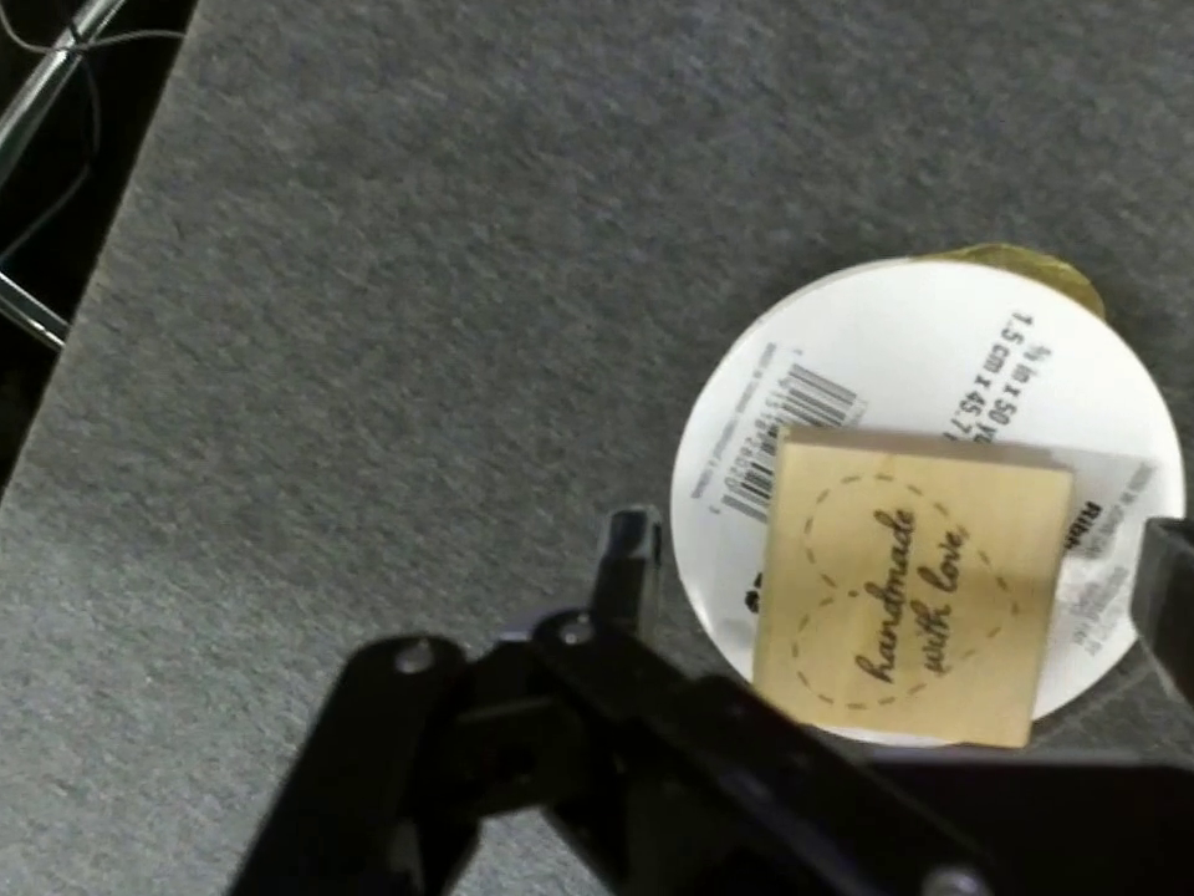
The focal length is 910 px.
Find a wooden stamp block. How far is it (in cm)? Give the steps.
Pixel: (916, 520)
Endpoints: (893, 731), (928, 438)
Size in the image = sqrt((928 - 893)^2 + (731 - 438)^2) = 295 px
Actual size: about 5.3 cm
Depth = focal length * actual size / size in the image = 910 * 5.3 / 295 = 16.3 cm
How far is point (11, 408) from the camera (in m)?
0.870
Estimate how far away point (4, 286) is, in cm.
83.6
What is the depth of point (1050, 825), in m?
0.086
